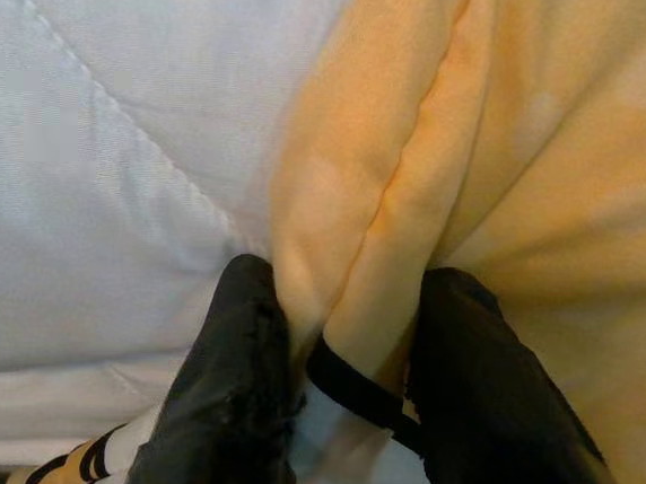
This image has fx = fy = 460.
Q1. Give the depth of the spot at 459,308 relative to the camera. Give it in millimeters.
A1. roughly 73 mm

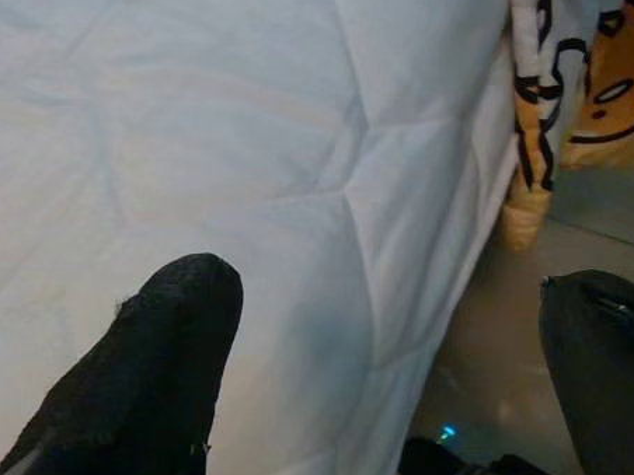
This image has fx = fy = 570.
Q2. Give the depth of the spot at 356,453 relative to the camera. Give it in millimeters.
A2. roughly 261 mm

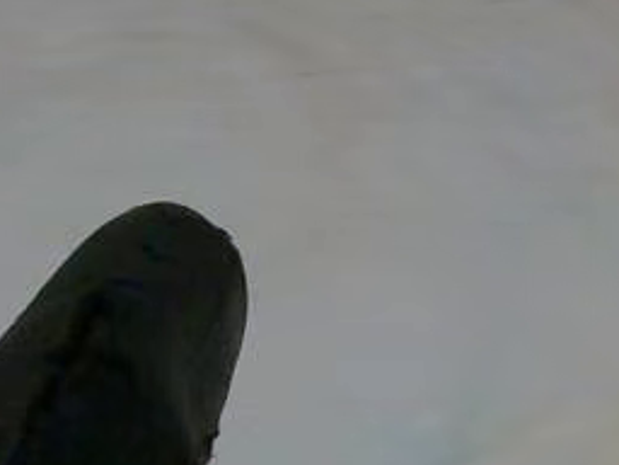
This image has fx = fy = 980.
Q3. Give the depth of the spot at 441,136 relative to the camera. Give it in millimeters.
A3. roughly 478 mm

